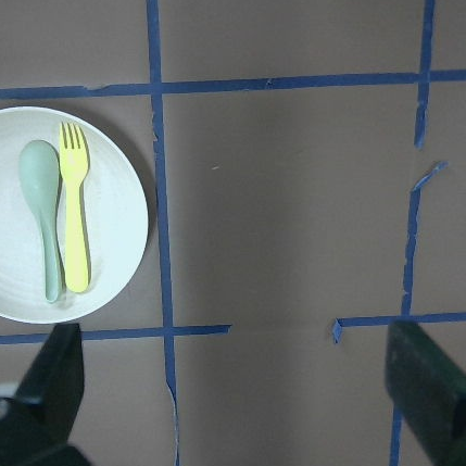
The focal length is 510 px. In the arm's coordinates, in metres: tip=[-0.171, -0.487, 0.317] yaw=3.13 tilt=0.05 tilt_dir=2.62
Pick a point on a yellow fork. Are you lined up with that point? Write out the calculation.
Yellow fork: at (74, 214)
Where the gripper would land: (201, 174)
Offset right in the picture ≈ -0.117 m
Offset up in the picture ≈ -0.033 m
Picture right, in the arm's axes = (cos(yaw), sin(yaw)) = (cos(3.13), sin(3.13)) = (-1.000, 0.012)
Picture up, in the arm's axes = (-sin(yaw), cos(yaw)) = (-0.012, -1.000)
Move = offset right * picture right + offset up * picture up = -0.117 * (-1.000, 0.012) + (-0.033) * (-0.012, -1.000) = (0.117, 0.032) m
New position = tip + move = (-0.171, -0.487) + (0.117, 0.032) = (-0.054, -0.455) m
Length of the move = sqrt(0.117^2 + 0.032^2) = 0.121 m
Lined up (within 0.02 m)? 0.121 >= 0.02, so no
